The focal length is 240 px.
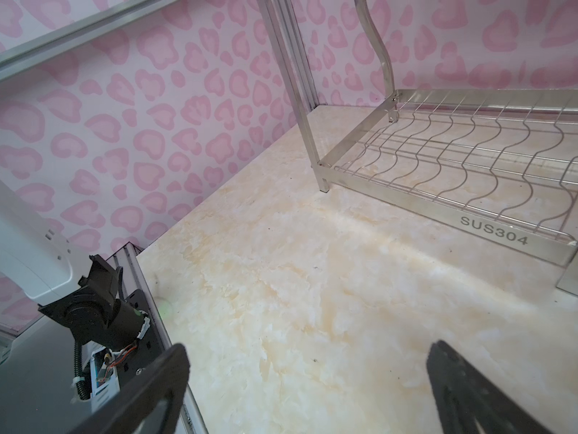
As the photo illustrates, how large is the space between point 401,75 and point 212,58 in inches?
20.04

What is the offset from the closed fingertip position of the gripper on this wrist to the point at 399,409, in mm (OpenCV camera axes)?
(107, 132, 144)

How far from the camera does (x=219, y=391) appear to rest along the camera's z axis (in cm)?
32.5

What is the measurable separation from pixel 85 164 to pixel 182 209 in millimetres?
238

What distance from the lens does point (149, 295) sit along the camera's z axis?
51.1 centimetres

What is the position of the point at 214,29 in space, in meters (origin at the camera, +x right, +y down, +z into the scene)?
(-0.195, -0.466, 0.663)

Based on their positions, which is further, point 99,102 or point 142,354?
point 99,102

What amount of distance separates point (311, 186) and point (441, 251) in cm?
29.2

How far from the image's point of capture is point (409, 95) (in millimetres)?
535

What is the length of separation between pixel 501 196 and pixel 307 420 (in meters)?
0.389

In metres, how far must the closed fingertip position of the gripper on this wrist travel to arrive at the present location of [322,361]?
0.237

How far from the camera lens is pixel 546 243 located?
224 mm

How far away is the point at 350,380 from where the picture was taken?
0.891 feet

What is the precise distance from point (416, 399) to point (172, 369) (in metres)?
0.257

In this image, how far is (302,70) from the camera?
827 millimetres

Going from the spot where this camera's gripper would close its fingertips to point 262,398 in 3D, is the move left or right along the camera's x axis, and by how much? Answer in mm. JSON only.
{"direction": "left", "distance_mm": 37}

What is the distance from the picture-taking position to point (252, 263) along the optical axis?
0.459 m

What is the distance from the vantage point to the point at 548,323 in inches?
9.05

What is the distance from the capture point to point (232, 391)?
0.317 m

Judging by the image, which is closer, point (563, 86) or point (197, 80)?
point (563, 86)

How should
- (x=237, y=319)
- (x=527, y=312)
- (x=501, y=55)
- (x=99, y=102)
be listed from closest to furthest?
1. (x=527, y=312)
2. (x=237, y=319)
3. (x=501, y=55)
4. (x=99, y=102)

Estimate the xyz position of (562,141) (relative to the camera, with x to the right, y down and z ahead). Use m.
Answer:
(0.441, -0.114, 0.360)

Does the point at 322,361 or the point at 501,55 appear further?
the point at 501,55

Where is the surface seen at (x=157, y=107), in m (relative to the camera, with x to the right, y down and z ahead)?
(-0.331, -0.261, 0.643)

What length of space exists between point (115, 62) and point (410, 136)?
67.7 cm

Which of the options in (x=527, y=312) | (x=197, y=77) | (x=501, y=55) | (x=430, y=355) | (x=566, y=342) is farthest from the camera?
(x=197, y=77)

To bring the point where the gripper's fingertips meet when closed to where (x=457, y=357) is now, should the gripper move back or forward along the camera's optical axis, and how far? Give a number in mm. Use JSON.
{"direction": "back", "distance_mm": 20}
